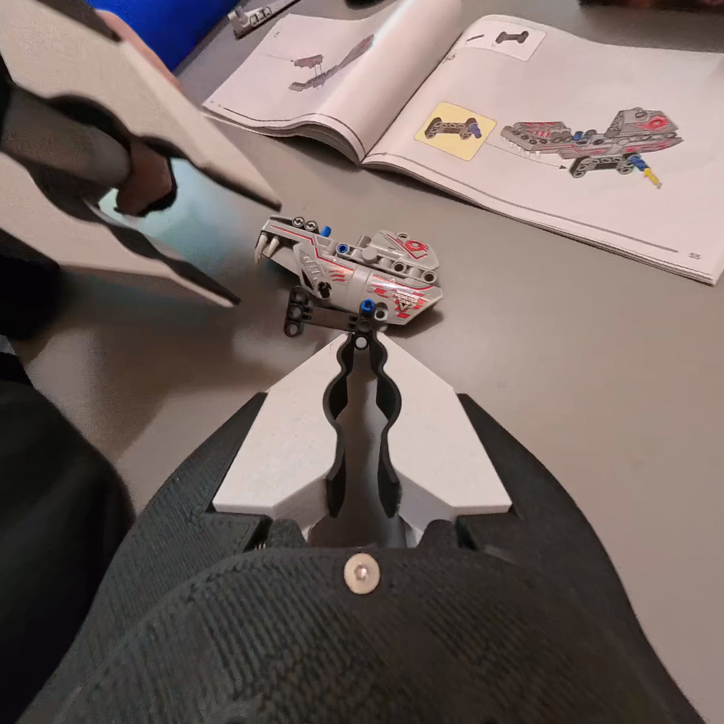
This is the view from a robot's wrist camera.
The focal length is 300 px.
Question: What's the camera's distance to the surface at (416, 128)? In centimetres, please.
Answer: 18.9 cm

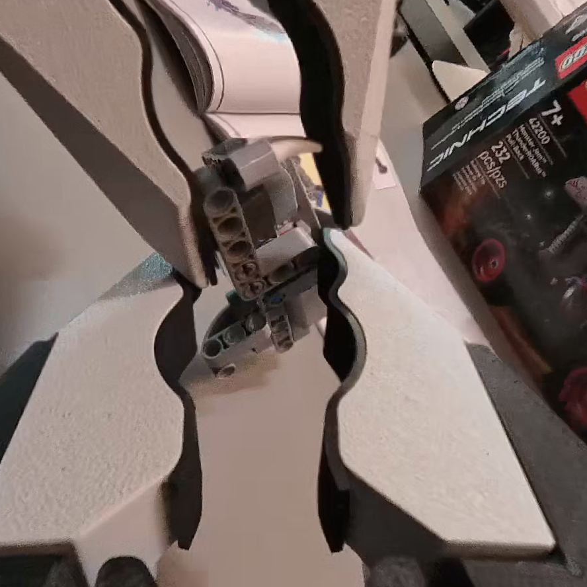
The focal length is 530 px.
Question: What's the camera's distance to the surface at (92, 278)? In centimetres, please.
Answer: 18.0 cm

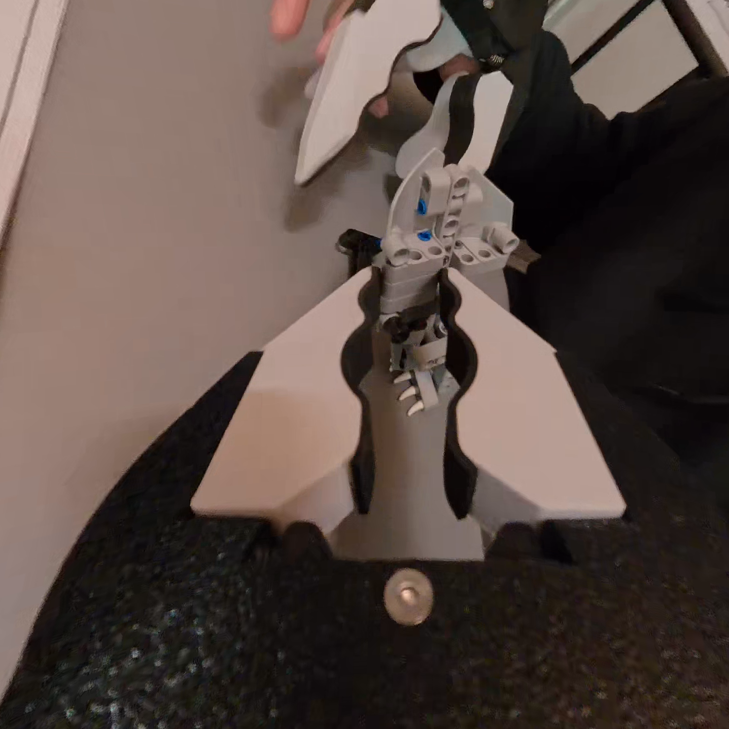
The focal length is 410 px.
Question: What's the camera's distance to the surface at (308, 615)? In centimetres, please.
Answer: 5.3 cm

